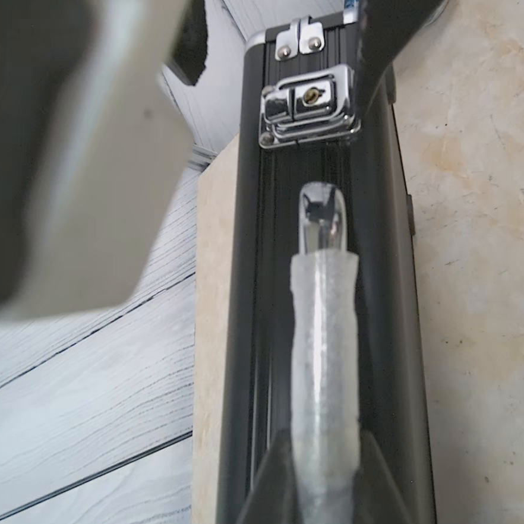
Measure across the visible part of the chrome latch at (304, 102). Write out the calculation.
Actual size ≈ 2.7 cm
Endpoints: (300, 74), (311, 141)
Apparent size = √((311 - 300)² + (141 - 74)²) = 68 px
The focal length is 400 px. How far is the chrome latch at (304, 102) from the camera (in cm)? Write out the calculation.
Distance = focal length · actual size / apparent size = 400 · 2.7 / 68 = 15.9 cm
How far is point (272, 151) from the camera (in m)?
0.152
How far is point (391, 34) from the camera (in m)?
0.086
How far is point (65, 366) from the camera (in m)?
0.495
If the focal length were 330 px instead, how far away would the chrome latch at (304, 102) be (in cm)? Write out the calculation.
Distance = focal length · actual size / apparent size = 330 · 2.7 / 68 = 13.1 cm
